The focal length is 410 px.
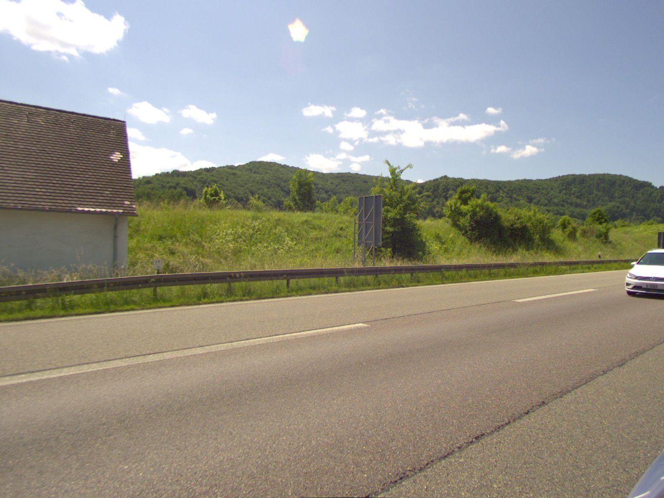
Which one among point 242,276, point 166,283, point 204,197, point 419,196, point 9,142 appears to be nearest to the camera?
point 166,283

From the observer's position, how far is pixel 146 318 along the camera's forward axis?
8573mm

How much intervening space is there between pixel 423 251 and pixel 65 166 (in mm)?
19331

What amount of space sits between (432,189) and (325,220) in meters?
8.12

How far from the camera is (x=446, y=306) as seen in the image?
33.5ft

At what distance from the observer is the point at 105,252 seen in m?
15.8

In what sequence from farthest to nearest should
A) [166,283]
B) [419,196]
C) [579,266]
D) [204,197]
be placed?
[204,197], [579,266], [419,196], [166,283]

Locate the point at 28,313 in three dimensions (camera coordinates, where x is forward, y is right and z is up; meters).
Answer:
(8.79, -6.28, -1.30)

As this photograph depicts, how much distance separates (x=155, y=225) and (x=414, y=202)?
1614 centimetres

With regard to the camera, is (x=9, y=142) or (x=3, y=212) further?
(x=9, y=142)

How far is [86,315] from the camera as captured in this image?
9.15 metres

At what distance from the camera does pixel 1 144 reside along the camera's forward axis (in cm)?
1536

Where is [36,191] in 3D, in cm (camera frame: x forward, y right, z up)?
(1468, -1023, 194)

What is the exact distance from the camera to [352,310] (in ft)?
31.3

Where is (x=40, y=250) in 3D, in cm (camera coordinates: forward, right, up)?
(1478, -1018, -4)

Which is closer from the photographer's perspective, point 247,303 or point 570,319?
point 570,319

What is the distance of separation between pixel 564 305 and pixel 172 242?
21365 mm

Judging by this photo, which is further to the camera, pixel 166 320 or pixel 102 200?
pixel 102 200

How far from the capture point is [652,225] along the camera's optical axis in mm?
75115

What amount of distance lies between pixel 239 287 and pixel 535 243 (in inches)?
1121

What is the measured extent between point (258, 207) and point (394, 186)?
1121 cm

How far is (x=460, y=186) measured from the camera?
45014mm

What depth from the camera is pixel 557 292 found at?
524 inches
